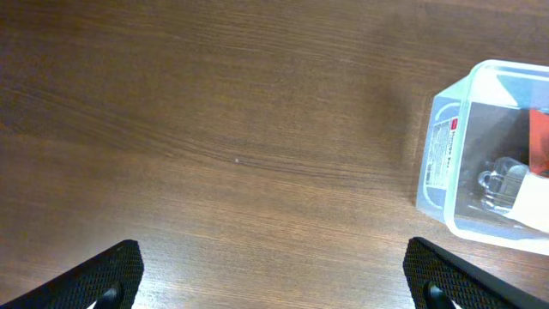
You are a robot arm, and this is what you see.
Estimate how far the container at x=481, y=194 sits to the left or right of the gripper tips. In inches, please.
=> 11.0 in to the right.
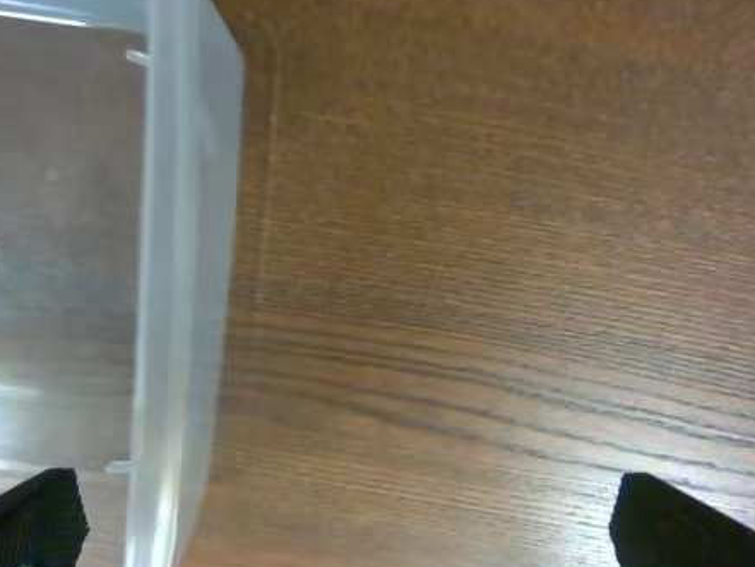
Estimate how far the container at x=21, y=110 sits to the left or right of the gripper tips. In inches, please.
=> 4.2 in to the left.
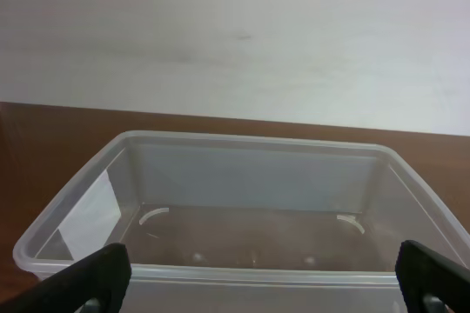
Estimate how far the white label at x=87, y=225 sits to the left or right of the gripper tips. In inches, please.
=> 5.9 in to the left.
